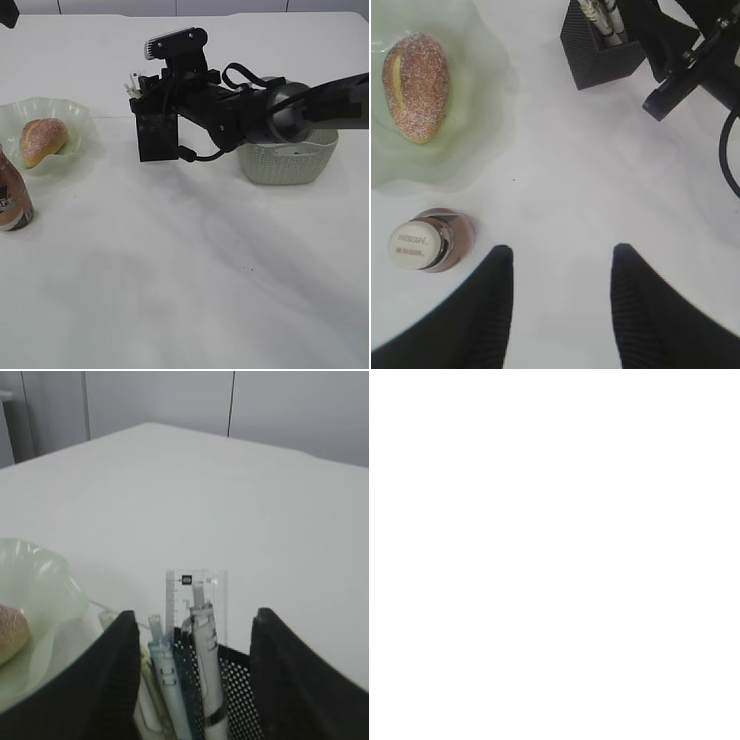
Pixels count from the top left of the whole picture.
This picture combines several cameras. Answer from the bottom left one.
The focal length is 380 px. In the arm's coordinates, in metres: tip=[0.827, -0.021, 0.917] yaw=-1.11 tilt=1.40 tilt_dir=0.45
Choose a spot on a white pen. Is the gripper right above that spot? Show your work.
White pen: at (207, 666)
Going straight down, the gripper lands at: (183, 725)
Error right in the picture: about 0.010 m
Error up in the picture: about 0.017 m
Picture right, in the arm's axes = (cos(yaw), sin(yaw)) = (cos(-1.11), sin(-1.11)) = (0.445, -0.896)
Picture up, in the arm's axes = (-sin(yaw), cos(yaw)) = (0.896, 0.445)
Move = error right * picture right + error up * picture up = 0.010 * (0.445, -0.896) + 0.017 * (0.896, 0.445) = (0.020, -0.001) m
Goal = tip + move = (0.827, -0.021) + (0.020, -0.001) = (0.847, -0.022) m
Distance to move = sqrt(0.020^2 + (-0.001)^2) = 0.02002 m
Lined up (within 0.02 m)? 0.02002 >= 0.02, so no
